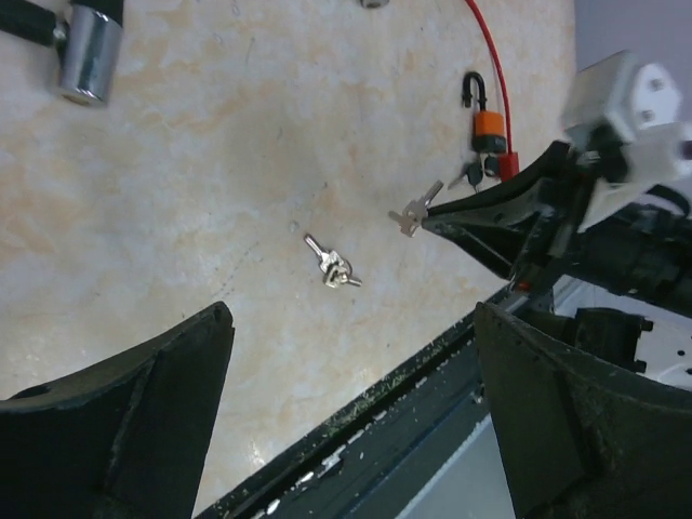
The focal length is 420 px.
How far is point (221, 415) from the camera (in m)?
0.284
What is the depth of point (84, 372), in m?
0.088
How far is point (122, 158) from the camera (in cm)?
22.8
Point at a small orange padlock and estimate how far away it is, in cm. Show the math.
Position in the image: (489, 140)
Edge pixels: (475, 71), (492, 153)
Size in the image = sqrt((492 - 475)^2 + (153 - 71)^2) = 84 px
Physical size ≈ 8.9 cm
Depth = focal length * physical size / size in the image = 420 * 8.9 / 84 = 44.5 cm
